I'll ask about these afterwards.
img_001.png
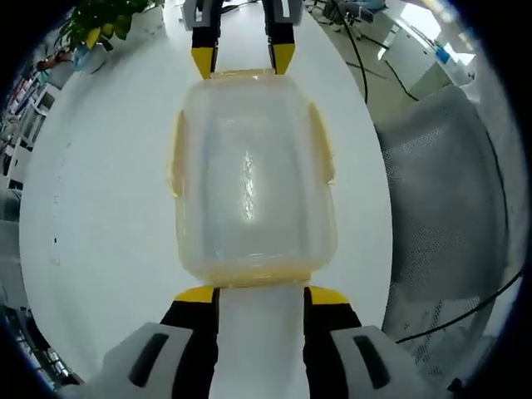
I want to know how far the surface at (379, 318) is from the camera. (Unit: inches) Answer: 6.7 inches, roughly.
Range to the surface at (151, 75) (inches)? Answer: Around 8.6 inches.
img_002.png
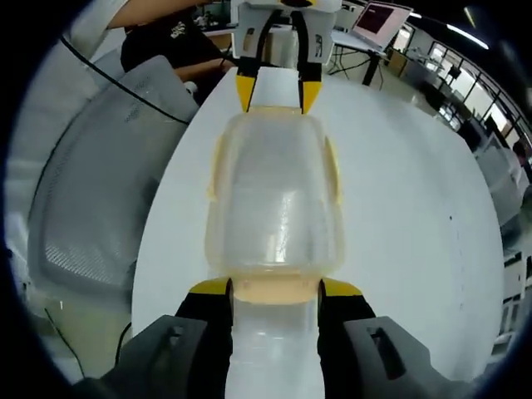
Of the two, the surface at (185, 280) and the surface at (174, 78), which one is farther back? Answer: The surface at (174, 78) is farther.
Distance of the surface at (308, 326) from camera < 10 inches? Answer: Yes.
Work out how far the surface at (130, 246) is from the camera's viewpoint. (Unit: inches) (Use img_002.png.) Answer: 8.3 inches.
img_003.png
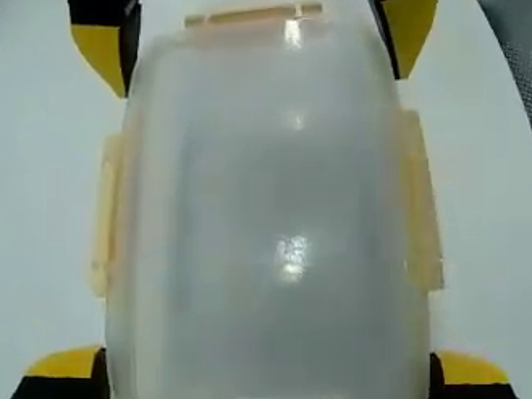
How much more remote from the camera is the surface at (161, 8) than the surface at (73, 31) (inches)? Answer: 5.7 inches more distance.
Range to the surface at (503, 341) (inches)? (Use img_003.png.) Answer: It's 5.6 inches away.
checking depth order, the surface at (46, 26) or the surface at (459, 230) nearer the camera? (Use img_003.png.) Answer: The nearer one is the surface at (459, 230).
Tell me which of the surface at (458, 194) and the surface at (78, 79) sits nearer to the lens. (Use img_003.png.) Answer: Looks like the surface at (458, 194).
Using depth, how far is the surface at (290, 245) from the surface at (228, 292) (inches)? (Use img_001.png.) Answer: Around 3.3 inches, point to point.
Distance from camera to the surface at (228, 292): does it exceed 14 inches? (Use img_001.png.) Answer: No.
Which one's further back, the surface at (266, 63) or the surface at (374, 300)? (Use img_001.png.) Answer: My answer is the surface at (266, 63).
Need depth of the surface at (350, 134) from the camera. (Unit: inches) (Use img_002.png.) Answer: Close to 12.3 inches.
